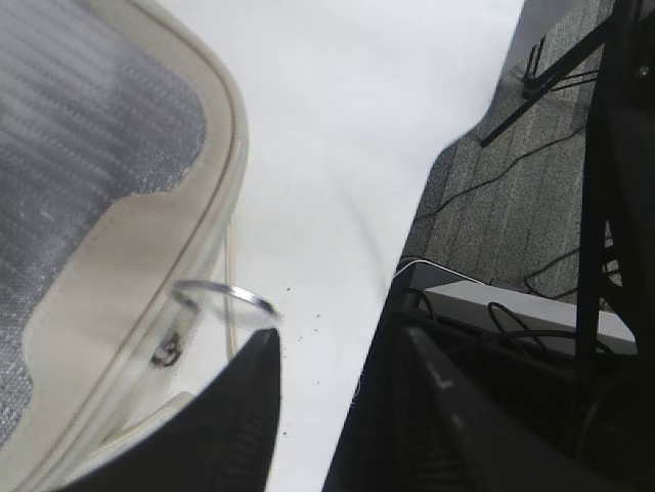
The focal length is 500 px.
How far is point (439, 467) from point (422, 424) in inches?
0.49

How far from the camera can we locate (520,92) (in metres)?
1.399

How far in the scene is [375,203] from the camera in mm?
331

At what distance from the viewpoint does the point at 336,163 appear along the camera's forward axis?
33.0cm

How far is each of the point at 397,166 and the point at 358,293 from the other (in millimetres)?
88

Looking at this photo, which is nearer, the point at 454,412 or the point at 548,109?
the point at 454,412

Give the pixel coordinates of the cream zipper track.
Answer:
[220, 196]

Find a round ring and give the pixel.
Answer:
(227, 295)

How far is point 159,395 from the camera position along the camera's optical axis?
0.980ft

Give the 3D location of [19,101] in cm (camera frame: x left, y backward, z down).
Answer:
(17.5, -28.5, -7.3)

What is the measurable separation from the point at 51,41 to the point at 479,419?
31.5 cm

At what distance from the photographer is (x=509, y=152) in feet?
4.554

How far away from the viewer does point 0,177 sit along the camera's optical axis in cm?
27.9

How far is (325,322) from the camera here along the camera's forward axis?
1.040ft

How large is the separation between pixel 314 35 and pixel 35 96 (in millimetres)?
174

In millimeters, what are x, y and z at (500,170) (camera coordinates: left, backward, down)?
(-466, -1377, -167)

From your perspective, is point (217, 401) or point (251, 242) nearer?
point (217, 401)

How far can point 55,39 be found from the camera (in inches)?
11.55

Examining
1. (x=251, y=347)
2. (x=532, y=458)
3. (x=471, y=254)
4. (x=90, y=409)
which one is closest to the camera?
(x=532, y=458)
